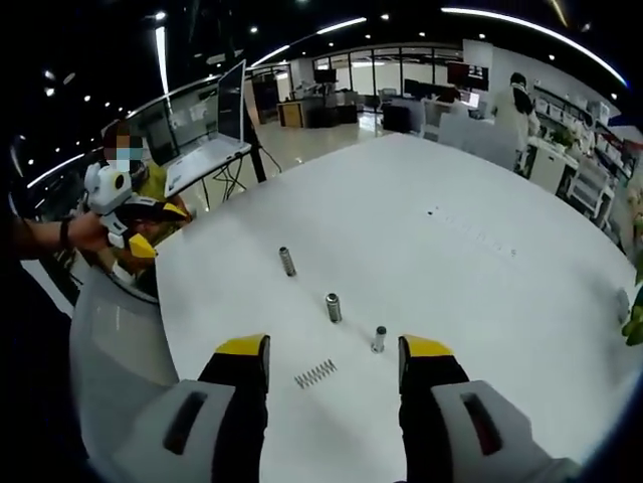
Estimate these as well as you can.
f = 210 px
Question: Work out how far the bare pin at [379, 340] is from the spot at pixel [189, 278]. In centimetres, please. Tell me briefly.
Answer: It's about 38.9 cm.

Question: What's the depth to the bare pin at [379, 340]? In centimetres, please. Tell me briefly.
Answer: Somewhere near 22.6 cm.

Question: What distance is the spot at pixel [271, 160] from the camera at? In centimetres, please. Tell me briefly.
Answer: 292.4 cm or so.

